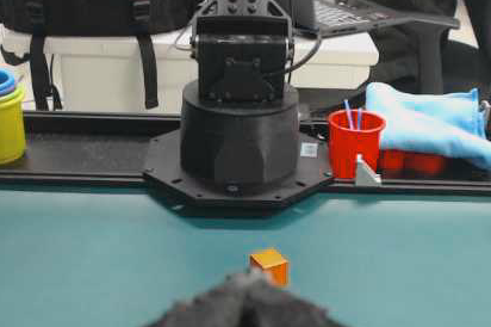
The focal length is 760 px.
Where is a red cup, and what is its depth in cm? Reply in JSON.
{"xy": [355, 142], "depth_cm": 82.2}
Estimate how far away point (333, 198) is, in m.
0.814
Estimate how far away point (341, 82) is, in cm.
150.3
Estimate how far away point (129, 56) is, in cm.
139.4
